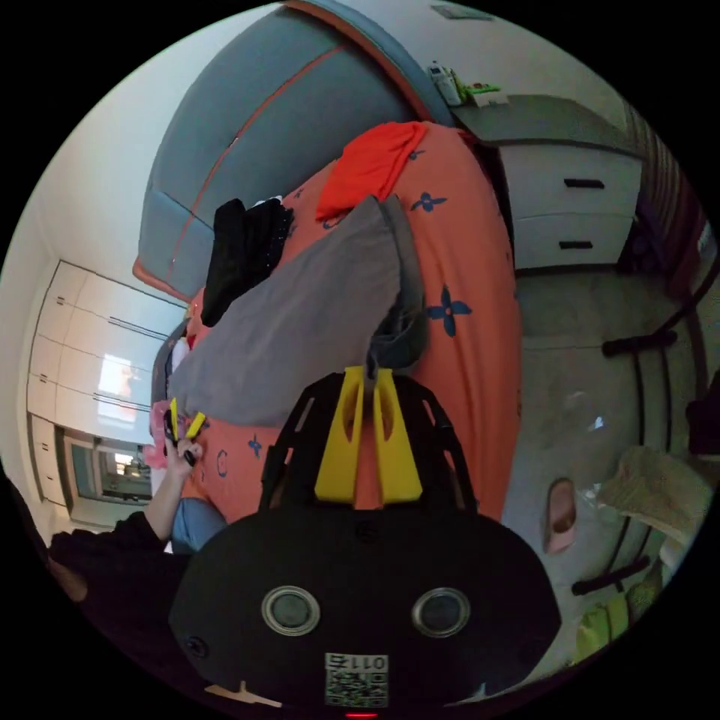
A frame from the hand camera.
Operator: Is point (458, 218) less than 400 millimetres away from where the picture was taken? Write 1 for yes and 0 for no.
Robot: 1
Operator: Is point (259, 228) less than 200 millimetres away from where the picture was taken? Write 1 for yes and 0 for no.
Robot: 0
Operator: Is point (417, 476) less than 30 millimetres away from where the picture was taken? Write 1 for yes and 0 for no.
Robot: 0
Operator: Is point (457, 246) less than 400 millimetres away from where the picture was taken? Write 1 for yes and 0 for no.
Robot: 1
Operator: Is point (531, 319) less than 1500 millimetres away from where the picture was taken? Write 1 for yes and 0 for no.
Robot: 1
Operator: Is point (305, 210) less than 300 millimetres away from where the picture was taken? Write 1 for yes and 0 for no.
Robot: 0
